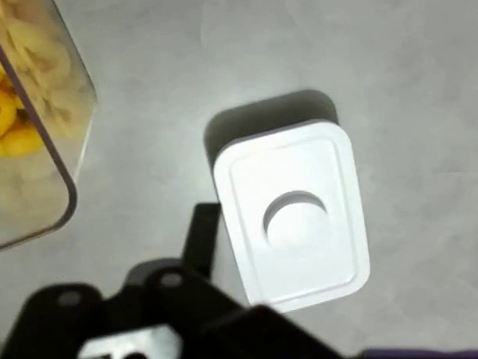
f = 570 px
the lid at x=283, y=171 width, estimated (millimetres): 112
